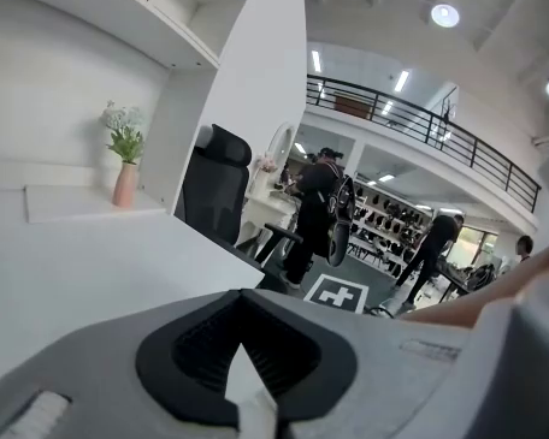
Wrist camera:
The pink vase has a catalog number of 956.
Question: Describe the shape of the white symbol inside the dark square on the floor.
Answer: It is shaped like a plus sign.

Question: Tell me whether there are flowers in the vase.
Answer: Yes, there are.

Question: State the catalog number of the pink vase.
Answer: 956

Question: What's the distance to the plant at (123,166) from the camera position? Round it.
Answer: Roughly 0.4 m from the viewpoint.

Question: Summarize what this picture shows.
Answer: A tilted wide-angle view from a gripper shows a white desk with a flower vase, an office chair, and people standing in a large room with a railed balcony above.

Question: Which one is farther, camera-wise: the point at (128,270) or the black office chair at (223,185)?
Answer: The black office chair at (223,185), by depth.

